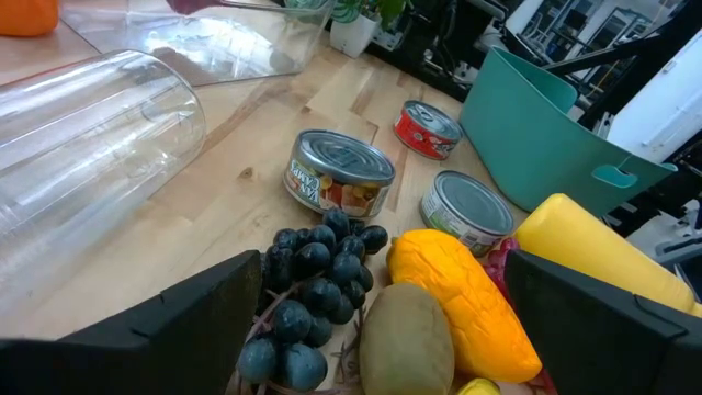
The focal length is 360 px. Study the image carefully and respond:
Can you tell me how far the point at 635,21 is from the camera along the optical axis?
2.716 metres

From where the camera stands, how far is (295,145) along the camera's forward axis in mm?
263

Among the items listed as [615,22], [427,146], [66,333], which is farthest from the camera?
[615,22]

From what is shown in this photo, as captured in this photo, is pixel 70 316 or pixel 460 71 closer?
pixel 70 316

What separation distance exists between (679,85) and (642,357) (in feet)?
2.050

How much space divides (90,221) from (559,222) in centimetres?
34.3

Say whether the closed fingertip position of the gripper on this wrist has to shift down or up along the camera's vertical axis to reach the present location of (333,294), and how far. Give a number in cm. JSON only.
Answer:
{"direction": "down", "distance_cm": 2.8}

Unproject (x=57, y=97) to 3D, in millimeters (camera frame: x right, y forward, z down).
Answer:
(-140, 166, -49)

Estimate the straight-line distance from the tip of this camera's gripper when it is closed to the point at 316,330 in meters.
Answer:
0.080

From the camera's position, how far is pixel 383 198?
273 mm

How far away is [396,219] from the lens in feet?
1.035

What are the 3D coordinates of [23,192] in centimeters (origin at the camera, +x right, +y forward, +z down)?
(-14.6, 15.5, -0.4)

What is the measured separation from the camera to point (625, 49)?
61.1 centimetres

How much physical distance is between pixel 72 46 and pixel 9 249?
222 millimetres

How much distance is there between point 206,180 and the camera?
0.254m

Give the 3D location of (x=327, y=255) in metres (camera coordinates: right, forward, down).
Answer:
(-0.015, 0.195, 0.029)

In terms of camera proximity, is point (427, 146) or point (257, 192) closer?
point (257, 192)

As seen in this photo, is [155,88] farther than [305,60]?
No

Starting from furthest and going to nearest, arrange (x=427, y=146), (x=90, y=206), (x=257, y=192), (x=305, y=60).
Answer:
(x=305, y=60)
(x=427, y=146)
(x=257, y=192)
(x=90, y=206)

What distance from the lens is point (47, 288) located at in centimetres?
16.2

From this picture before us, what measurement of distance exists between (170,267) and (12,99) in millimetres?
102

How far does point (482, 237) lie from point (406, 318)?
14.5cm

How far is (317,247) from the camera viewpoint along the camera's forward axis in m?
0.195

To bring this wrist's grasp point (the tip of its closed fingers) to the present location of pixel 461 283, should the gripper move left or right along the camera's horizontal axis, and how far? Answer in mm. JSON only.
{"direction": "right", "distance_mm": 54}

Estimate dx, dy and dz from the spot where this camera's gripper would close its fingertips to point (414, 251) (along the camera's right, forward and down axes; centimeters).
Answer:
(2.9, 12.6, 1.4)

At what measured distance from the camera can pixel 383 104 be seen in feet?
1.652

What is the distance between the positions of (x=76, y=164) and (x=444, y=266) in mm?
206
